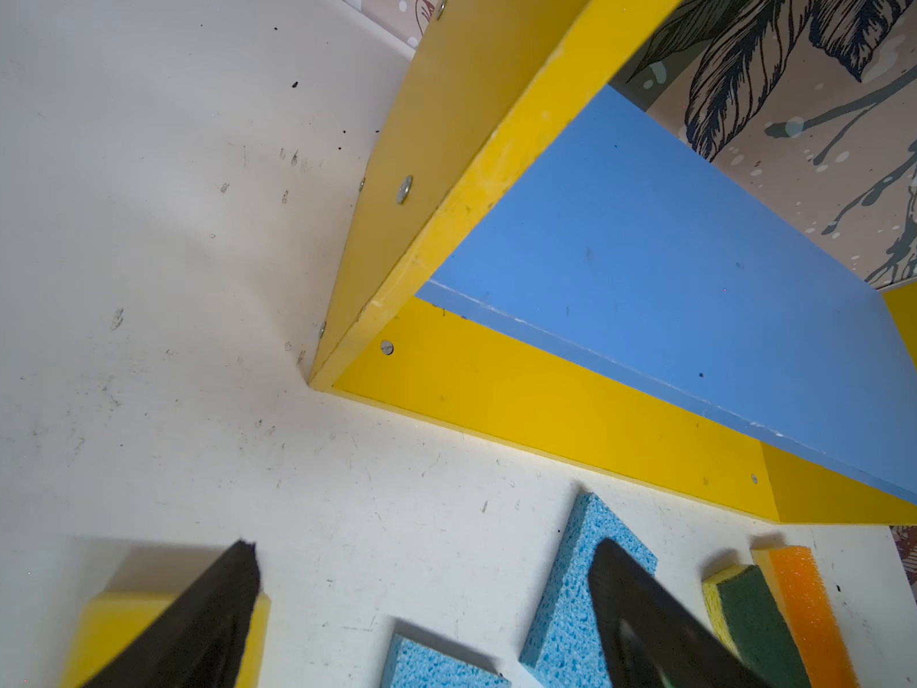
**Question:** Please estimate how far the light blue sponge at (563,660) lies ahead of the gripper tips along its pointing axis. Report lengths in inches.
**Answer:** 2.7

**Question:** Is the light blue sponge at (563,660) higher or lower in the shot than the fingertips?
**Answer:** lower

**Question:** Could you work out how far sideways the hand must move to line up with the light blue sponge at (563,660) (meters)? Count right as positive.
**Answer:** 0.090

